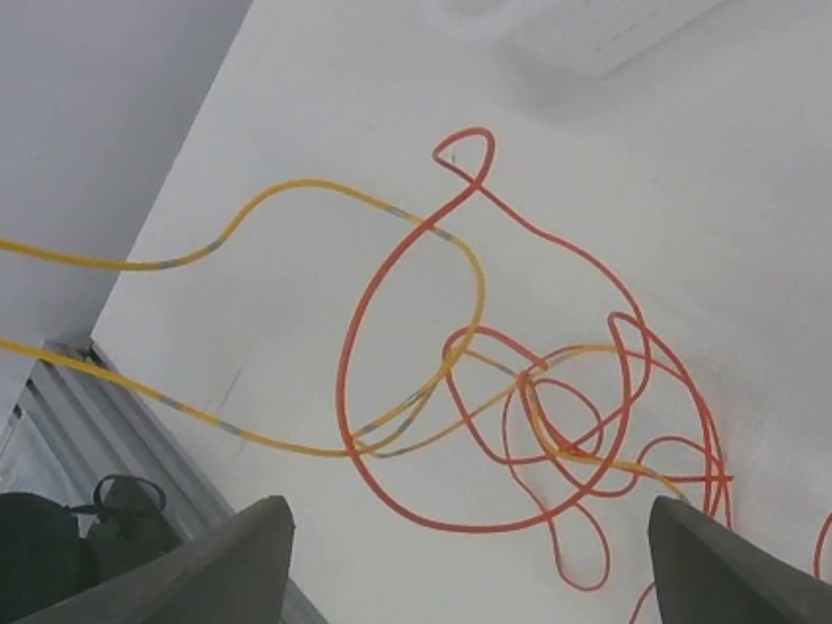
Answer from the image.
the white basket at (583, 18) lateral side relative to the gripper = right
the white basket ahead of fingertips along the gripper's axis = 0.28 m
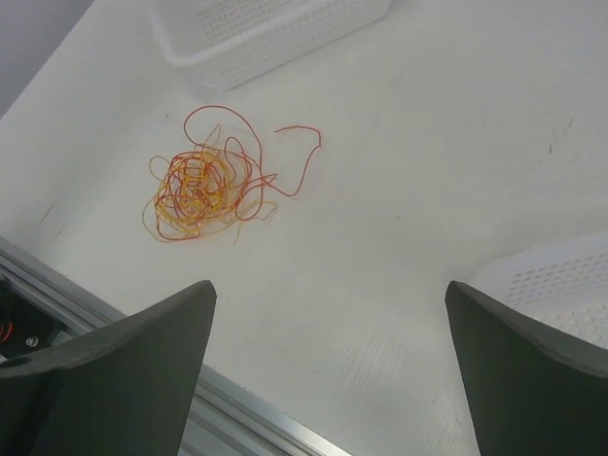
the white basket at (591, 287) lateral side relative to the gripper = right
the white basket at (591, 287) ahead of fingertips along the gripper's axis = 0.15 m
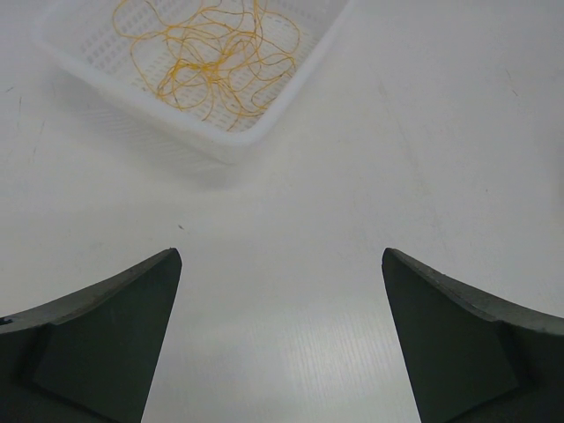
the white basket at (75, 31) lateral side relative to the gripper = left
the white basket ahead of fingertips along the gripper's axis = 0.30 m
